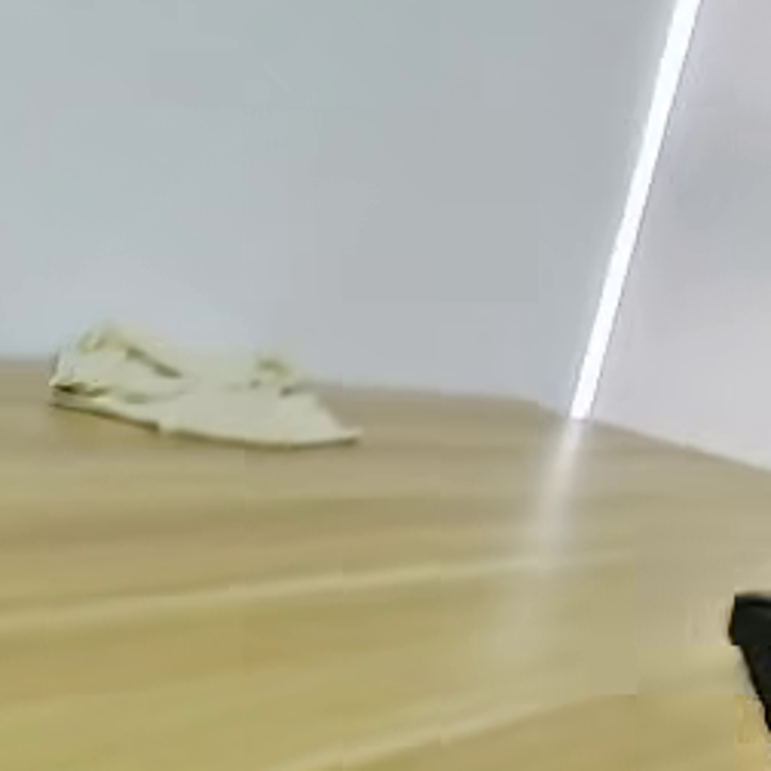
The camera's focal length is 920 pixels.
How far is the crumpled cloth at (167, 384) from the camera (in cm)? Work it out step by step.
Physical size ≈ 22.1 cm
Opposite edges: (53, 361), (340, 421)
Size in the image = √((340 − 53)² + (421 − 361)²) = 293 px
Depth = focal length × physical size / size in the image = 920 × 22.1 / 293 = 69.4 cm
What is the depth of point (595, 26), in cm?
90.4
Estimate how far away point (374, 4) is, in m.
0.776
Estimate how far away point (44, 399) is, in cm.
62.1
